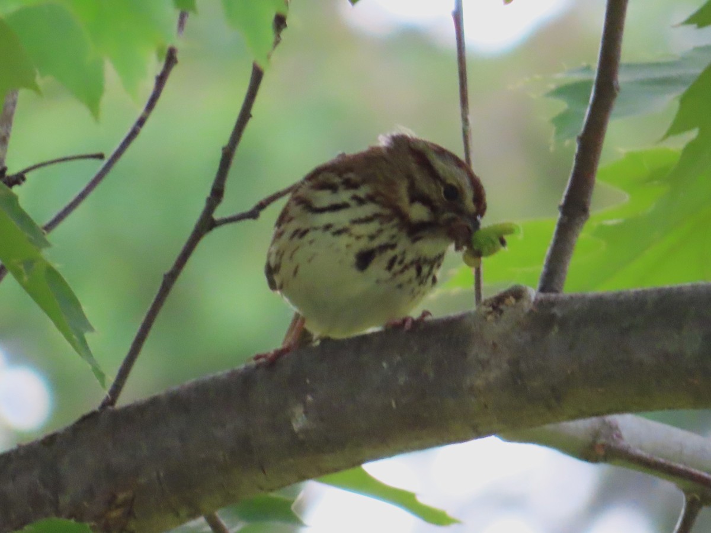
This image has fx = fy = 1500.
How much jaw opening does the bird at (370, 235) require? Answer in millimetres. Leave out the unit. 67
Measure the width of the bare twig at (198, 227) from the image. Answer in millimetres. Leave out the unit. 5
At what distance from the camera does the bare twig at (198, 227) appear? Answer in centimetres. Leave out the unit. 51.0
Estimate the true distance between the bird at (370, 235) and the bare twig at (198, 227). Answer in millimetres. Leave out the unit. 102
